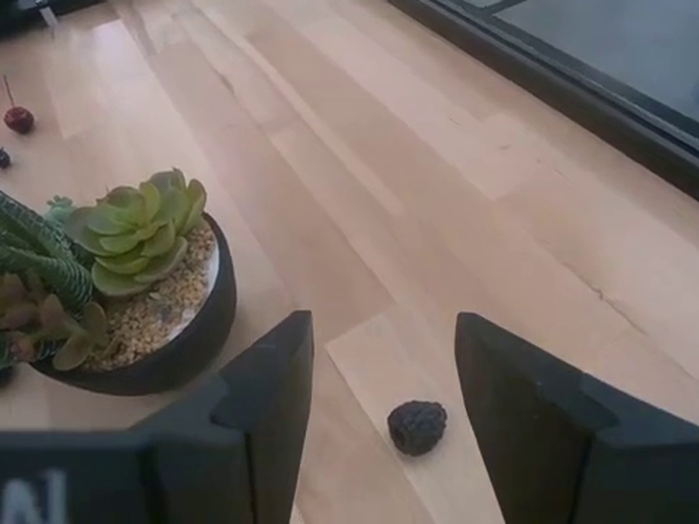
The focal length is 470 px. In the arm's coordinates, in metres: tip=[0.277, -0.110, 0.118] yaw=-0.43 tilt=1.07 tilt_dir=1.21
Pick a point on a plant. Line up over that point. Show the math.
Plant: pixel (131, 230)
Spot straight below the gripper: (402, 492)
Gap right in the image: about -0.114 m
Gap up in the image: about 0.091 m
Image right, in the arm's axes = (cos(yaw), sin(yaw)) = (cos(-0.43), sin(-0.43)) = (0.909, -0.417)
Image up, in the arm's axes = (-sin(yaw), cos(yaw)) = (0.417, 0.909)
Move = gap right * image right + gap up * image up = -0.114 * (0.909, -0.417) + 0.091 * (0.417, 0.909) = (-0.066, 0.130) m
New position = tip + move = (0.277, -0.110) + (-0.066, 0.130) = (0.211, 0.020) m
Length of the move = sqrt((-0.066)^2 + 0.130^2) = 0.146 m
Lined up to begin with (within 0.02 m)? 0.146 >= 0.02, so no
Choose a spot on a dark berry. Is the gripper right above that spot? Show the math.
Dark berry: pixel (420, 417)
Spot straight below the gripper: (402, 492)
Gap right in the image: about 0.009 m
Gap up in the image: about 0.027 m
Image right, in the arm's axes = (cos(yaw), sin(yaw)) = (cos(-0.43), sin(-0.43)) = (0.909, -0.417)
Image up, in the arm's axes = (-sin(yaw), cos(yaw)) = (0.417, 0.909)
Move = gap right * image right + gap up * image up = 0.009 * (0.909, -0.417) + 0.027 * (0.417, 0.909) = (0.019, 0.021) m
New position = tip + move = (0.277, -0.110) + (0.019, 0.021) = (0.296, -0.089) m
Length of the move = sqrt(0.019^2 + 0.021^2) = 0.028 m
Lined up (within 0.02 m)? 0.028 >= 0.02, so no
